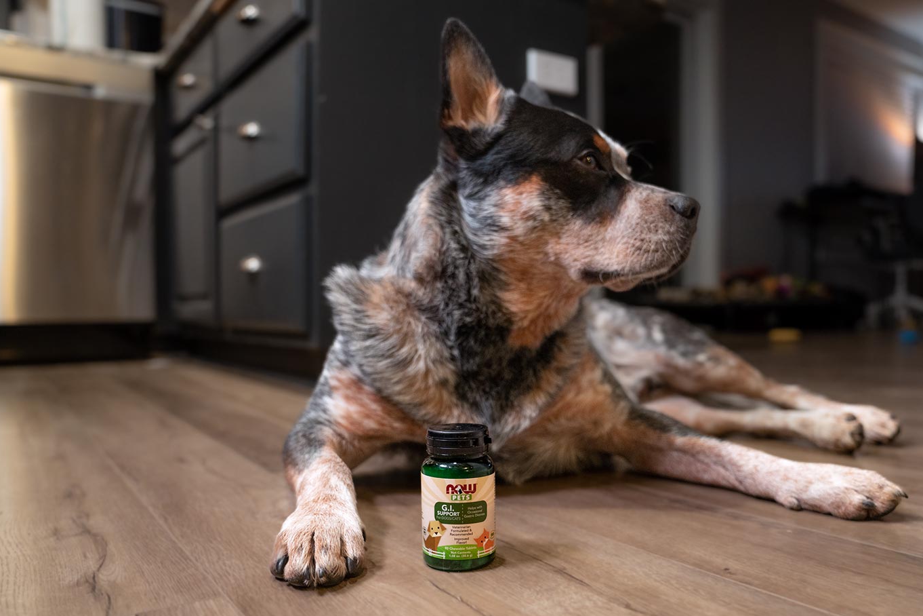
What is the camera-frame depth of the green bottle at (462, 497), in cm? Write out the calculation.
Edges: (457, 422), (457, 571)
Actual size across the view: about 16.8 cm
Size in the image = 571 - 422 = 149 px
Focal length: about 740 px
Depth = focal length * actual size / size in the image = 740 * 16.8 / 149 = 83.4 cm
